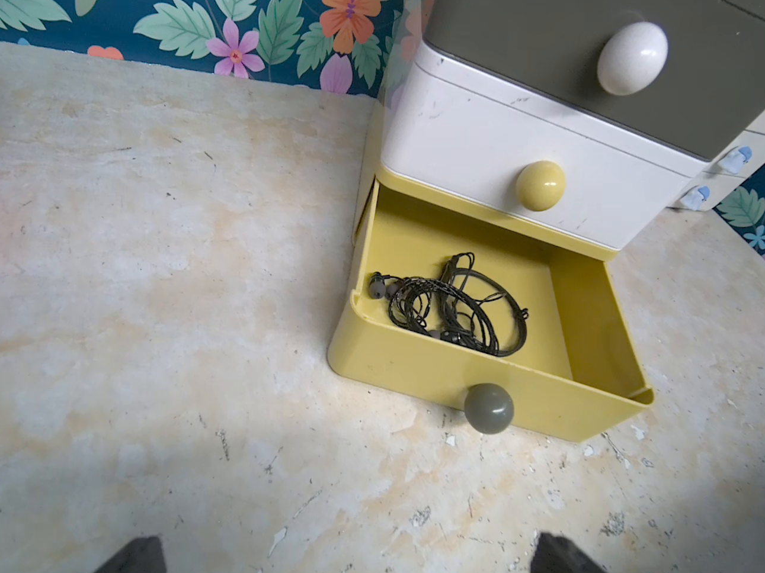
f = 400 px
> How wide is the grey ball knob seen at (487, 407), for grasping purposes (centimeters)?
2.8 centimeters.
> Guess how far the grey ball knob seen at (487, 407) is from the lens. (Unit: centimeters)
23.2 centimeters.
